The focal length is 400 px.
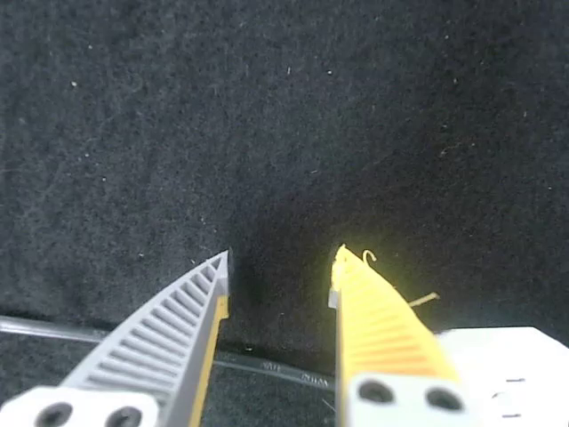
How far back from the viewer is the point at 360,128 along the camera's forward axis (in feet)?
0.420

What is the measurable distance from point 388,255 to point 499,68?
0.227ft

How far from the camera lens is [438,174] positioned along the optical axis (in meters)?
0.132

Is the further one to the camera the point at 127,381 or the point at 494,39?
the point at 494,39

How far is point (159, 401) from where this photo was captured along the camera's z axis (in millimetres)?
73

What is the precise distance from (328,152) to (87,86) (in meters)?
0.075

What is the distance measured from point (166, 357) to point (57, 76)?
3.48 inches

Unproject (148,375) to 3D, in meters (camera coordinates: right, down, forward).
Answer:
(-0.024, 0.032, 0.079)

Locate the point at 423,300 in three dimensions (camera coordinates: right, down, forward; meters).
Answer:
(0.050, 0.031, 0.136)

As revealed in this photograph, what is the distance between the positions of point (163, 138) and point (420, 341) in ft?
0.294

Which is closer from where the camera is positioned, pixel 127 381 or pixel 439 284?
pixel 127 381

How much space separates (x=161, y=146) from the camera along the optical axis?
124 mm

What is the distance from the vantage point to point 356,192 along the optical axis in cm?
13.0

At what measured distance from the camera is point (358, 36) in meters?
0.125

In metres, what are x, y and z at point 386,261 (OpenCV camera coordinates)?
(0.037, 0.018, 0.133)

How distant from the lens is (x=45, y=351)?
5.07 inches

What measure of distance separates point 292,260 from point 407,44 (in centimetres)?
7.7

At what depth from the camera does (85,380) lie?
0.076 m

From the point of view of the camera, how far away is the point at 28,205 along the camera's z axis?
0.402 feet
